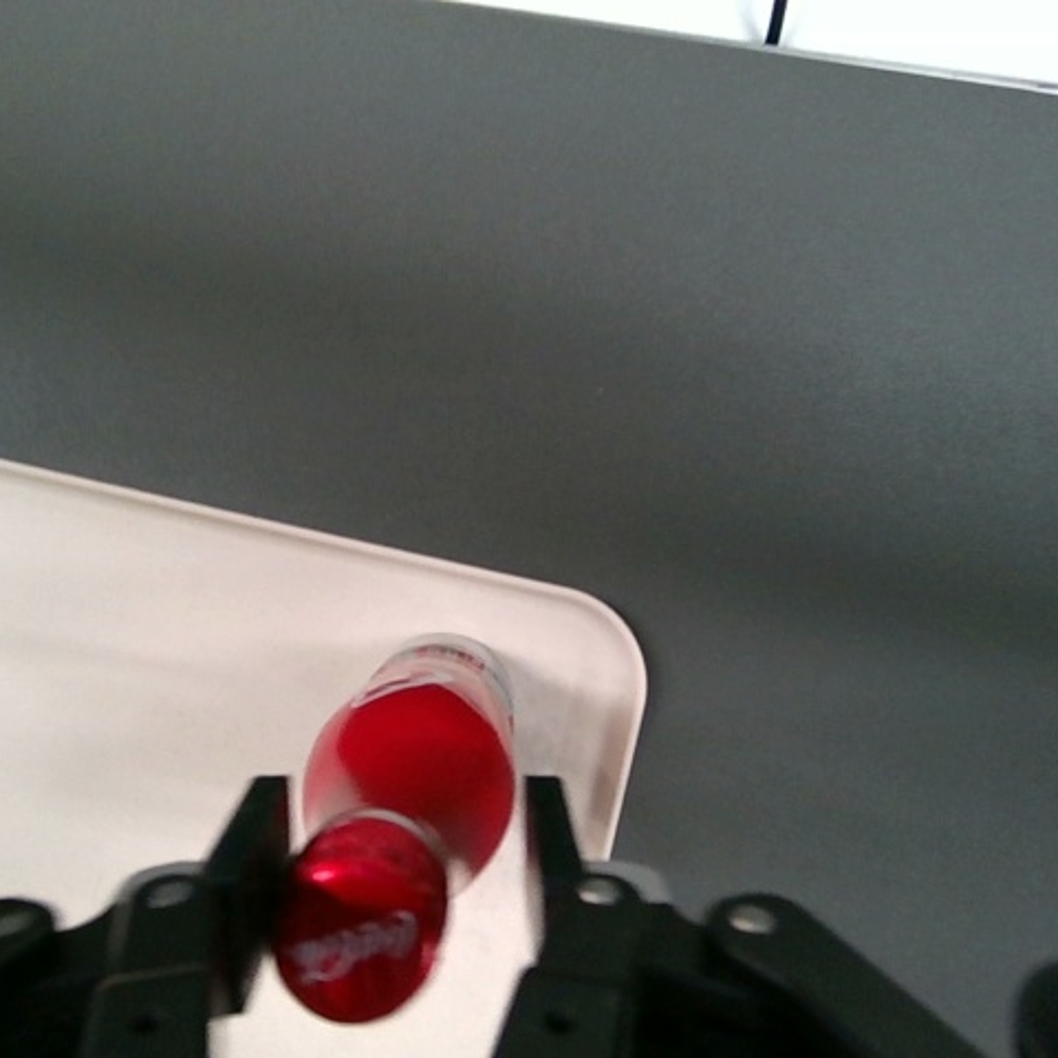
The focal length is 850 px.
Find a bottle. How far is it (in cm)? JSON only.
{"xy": [411, 772], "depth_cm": 17.5}
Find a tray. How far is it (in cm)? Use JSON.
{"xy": [20, 682], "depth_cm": 32.0}
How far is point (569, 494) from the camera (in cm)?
31.2
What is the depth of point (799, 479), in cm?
30.8
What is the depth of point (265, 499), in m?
0.318
